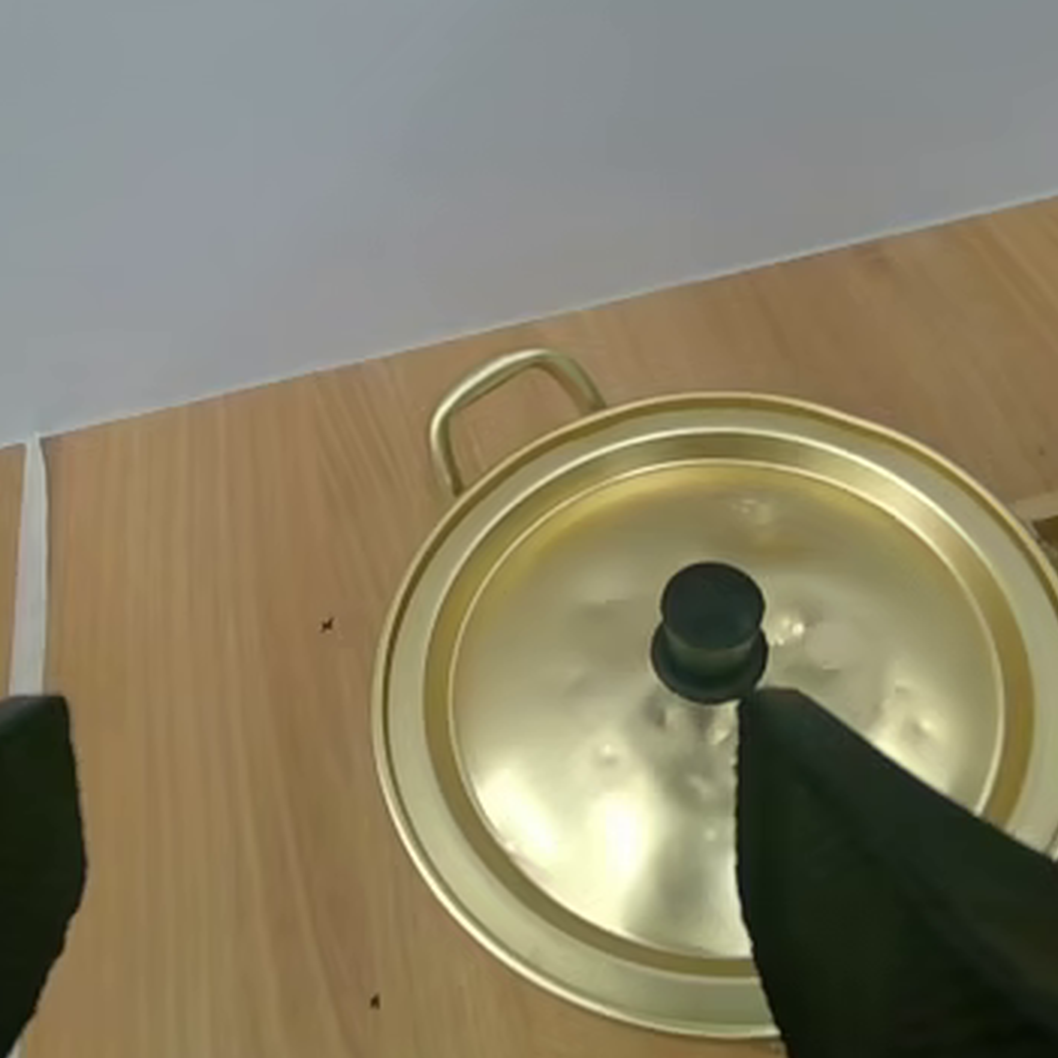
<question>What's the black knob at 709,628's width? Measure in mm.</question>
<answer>About 24 mm.</answer>
